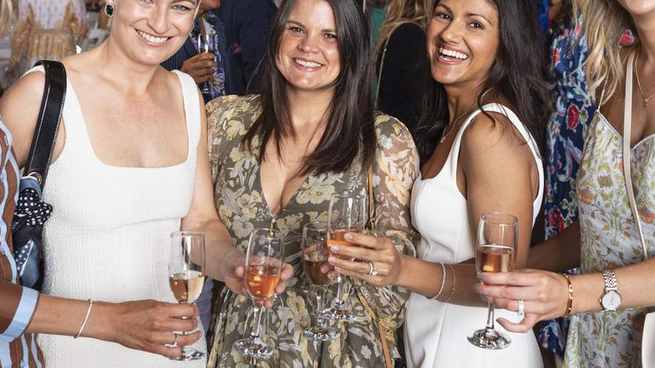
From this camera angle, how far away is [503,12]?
2.26 m

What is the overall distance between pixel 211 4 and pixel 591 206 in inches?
111

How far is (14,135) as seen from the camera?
1.82 m

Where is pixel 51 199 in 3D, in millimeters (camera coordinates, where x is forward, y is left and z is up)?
(1886, 596, -34)

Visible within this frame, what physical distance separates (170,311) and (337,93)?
91 cm

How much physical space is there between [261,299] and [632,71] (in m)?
0.97

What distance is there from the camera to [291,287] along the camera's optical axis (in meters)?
2.17

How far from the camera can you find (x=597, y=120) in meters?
2.05

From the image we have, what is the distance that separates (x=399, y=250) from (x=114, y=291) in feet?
2.19

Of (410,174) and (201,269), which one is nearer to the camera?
(201,269)

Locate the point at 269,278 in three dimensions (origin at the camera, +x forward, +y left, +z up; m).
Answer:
(1.79, 0.12, -0.19)

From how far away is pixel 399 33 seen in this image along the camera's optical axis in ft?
12.8

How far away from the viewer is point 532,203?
6.97 feet

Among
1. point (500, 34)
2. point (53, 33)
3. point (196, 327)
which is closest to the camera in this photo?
point (196, 327)

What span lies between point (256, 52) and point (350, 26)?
2054mm

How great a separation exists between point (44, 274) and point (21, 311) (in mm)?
366

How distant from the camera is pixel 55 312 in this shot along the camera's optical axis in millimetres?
1624

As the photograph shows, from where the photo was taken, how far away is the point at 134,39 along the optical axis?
1.94 meters

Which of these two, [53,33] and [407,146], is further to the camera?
[53,33]

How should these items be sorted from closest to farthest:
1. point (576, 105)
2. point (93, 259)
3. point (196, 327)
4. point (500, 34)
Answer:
1. point (196, 327)
2. point (93, 259)
3. point (500, 34)
4. point (576, 105)

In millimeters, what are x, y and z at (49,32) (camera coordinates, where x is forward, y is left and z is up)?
(7254, 2324, 1264)

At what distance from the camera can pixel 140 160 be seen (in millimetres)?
1988

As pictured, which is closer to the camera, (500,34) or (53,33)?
(500,34)
